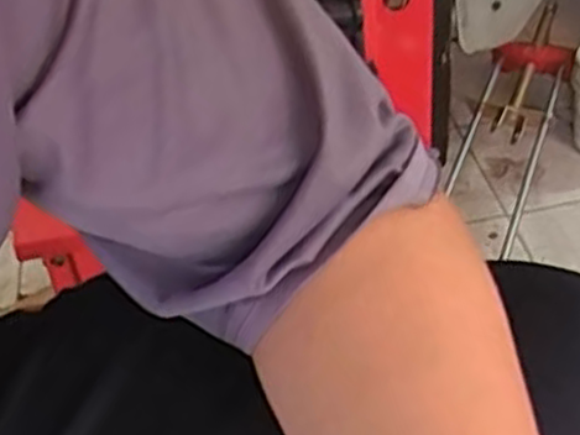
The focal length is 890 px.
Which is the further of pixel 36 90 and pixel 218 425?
pixel 218 425

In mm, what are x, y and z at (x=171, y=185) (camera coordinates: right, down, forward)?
(-35, -10, 268)

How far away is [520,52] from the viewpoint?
1.153m

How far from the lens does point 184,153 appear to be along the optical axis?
264 millimetres

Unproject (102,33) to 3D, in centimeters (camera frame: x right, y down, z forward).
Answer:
(-4.9, -4.8, 23.6)

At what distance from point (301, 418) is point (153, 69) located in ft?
0.398

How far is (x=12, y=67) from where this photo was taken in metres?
0.227

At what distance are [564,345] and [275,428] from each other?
0.121m

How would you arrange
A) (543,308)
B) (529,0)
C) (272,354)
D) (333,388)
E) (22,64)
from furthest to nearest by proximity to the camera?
(529,0) > (543,308) > (272,354) > (333,388) > (22,64)

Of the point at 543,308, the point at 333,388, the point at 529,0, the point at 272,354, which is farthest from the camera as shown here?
the point at 529,0

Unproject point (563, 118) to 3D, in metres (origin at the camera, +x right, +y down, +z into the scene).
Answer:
(0.386, -0.140, 1.222)

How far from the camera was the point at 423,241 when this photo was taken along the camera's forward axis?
11.36 inches

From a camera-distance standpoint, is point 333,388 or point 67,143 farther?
point 333,388

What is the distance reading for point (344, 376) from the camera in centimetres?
27.2

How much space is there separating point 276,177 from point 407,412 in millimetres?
82

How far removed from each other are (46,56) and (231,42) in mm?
55

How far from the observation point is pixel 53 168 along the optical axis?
25.8 cm

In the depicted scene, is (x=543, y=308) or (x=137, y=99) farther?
(x=543, y=308)

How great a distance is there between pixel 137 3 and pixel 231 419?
0.155m

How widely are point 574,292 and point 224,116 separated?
0.585ft

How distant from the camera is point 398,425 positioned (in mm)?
257

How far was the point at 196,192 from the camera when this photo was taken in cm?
27.3

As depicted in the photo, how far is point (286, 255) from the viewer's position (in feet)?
0.944
